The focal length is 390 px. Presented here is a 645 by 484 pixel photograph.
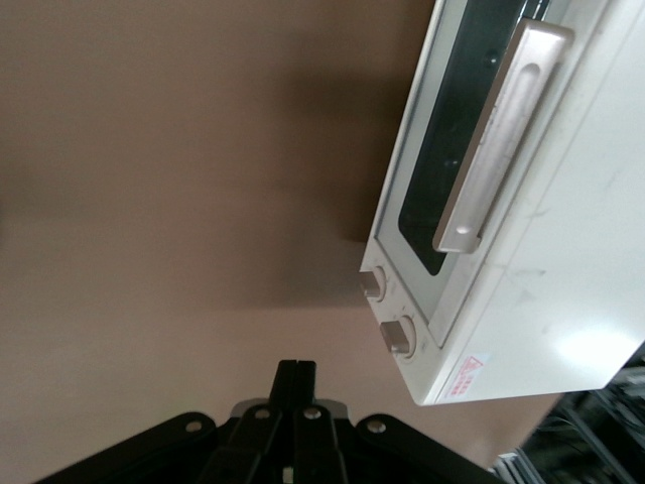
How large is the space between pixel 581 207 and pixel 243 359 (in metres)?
0.441

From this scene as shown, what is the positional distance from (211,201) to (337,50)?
0.187m

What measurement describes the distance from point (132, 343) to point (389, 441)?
45.7 cm

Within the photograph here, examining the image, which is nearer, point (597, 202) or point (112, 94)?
point (597, 202)

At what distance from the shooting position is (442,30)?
12.70 inches

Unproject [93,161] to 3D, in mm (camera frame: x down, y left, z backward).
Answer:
(-72, 209, -345)

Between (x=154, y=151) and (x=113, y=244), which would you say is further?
(x=113, y=244)

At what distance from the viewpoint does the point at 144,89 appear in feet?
1.062

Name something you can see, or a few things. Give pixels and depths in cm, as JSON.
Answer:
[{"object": "door", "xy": [442, 182], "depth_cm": 33.8}]

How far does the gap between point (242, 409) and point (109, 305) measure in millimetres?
390

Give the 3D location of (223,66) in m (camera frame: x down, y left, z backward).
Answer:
(-0.151, 0.088, -0.329)

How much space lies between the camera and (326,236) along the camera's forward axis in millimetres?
452

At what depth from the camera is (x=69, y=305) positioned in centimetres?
41.8

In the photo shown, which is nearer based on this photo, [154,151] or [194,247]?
[154,151]

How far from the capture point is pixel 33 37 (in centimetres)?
28.8

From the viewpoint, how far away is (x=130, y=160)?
35.3 cm

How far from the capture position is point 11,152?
0.325 metres

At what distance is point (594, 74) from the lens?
0.609 ft
